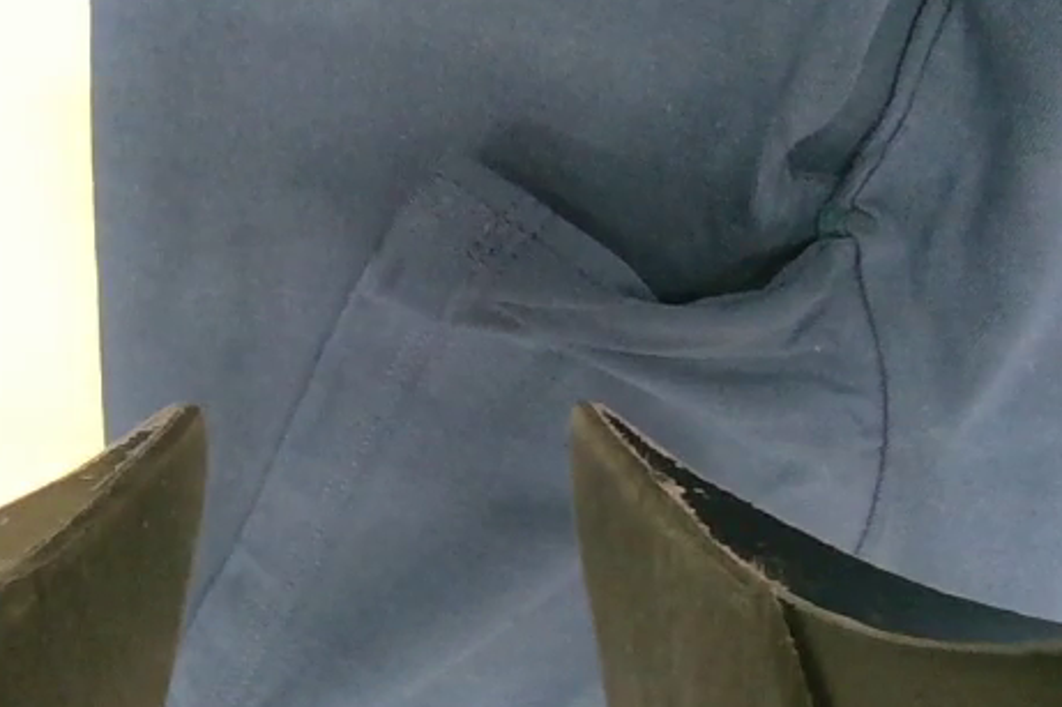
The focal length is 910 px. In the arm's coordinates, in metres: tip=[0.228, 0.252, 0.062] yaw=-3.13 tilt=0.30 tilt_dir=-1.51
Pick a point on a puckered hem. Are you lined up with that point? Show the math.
Puckered hem: pixel (443, 240)
Going straight down, the gripper lands at: (391, 278)
Gap right in the image: about 0.010 m
Gap up in the image: about 0.009 m
Image right, in the arm's axes = (cos(yaw), sin(yaw)) = (cos(-3.13), sin(-3.13)) = (-1.000, -0.012)
Image up, in the arm's axes = (-sin(yaw), cos(yaw)) = (0.012, -1.000)
Move = gap right * image right + gap up * image up = 0.010 * (-1.000, -0.012) + 0.009 * (0.012, -1.000) = (-0.010, -0.009) m
New position = tip + move = (0.228, 0.252) + (-0.010, -0.009) = (0.218, 0.243) m
Distance to move = sqrt((-0.010)^2 + (-0.009)^2) = 0.013 m
Lined up (within 0.02 m)? 0.013 < 0.02, so yes
